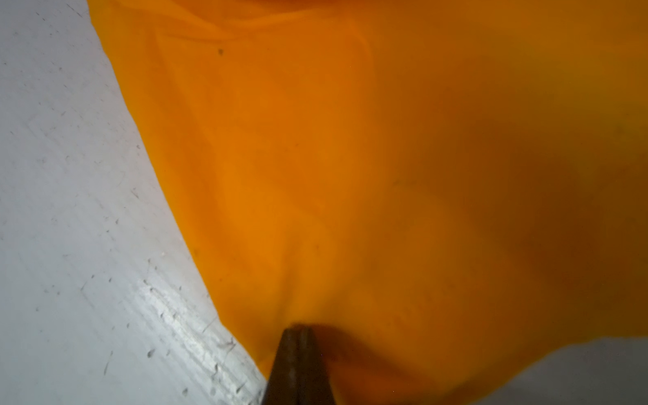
Operator: Distance of pixel (587,45) from the lens? Roughly is fine. Tell me briefly.
Robot: 0.10 m from the camera.
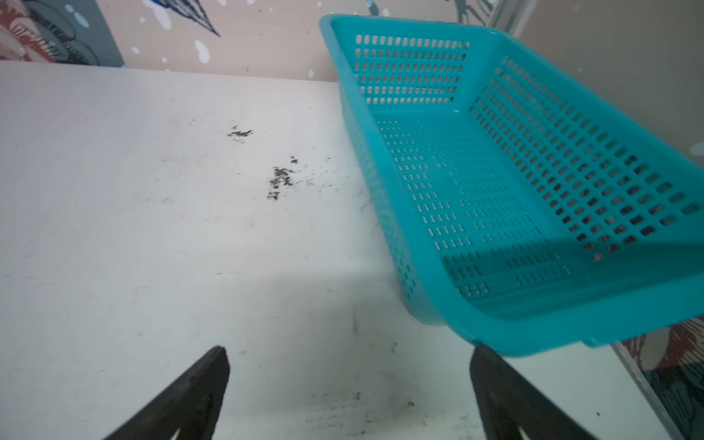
Operator: Distance of pixel (367,351) from the lens? Roughly is fine. Tell me briefly.
Robot: 0.18 m from the camera.
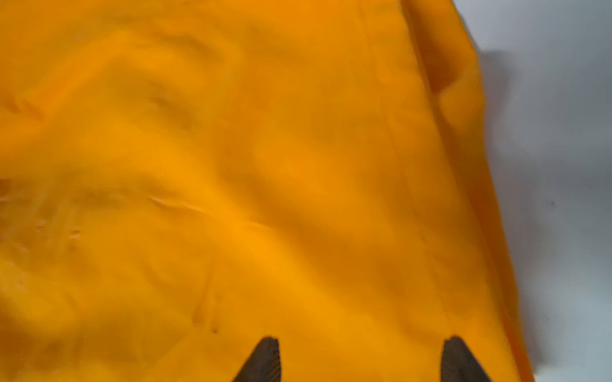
Operator: Distance of pixel (581,11) from the lens? Roughly is fine. Tell me briefly.
Robot: 0.13 m from the camera.
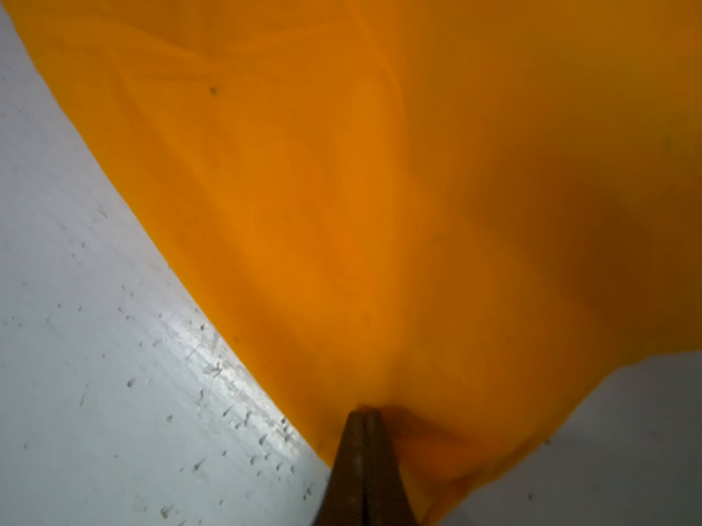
Operator: Distance of pixel (329,303) from the lens? Roughly is fine. Tell me briefly.
Robot: 0.10 m from the camera.
